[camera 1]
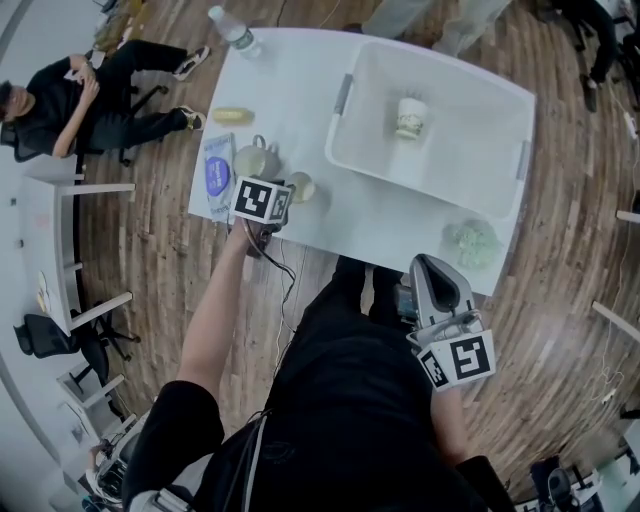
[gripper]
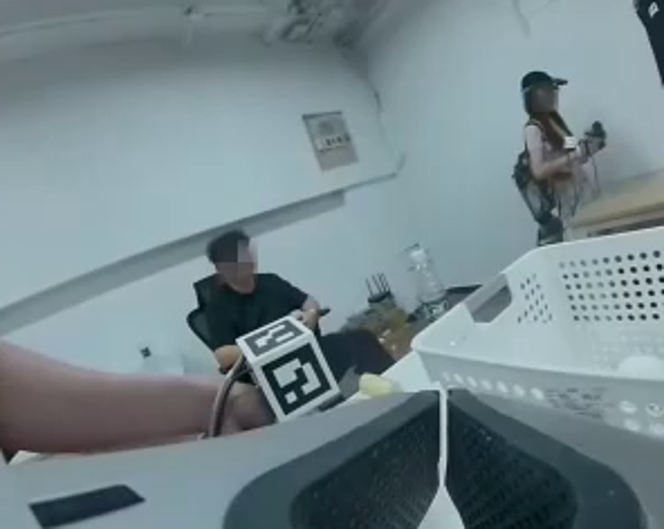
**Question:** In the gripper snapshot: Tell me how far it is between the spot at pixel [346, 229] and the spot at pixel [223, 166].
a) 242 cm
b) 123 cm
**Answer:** b

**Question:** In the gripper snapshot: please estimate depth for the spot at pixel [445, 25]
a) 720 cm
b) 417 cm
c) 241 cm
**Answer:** c

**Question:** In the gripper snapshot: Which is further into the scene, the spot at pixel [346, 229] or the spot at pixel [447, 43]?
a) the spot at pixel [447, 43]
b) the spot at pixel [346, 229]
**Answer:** b

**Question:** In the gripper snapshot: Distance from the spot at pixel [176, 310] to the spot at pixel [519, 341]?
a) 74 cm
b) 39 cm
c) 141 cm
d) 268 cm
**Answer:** d

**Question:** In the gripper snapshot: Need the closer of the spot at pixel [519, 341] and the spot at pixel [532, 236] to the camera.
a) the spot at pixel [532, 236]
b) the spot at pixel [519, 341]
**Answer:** b

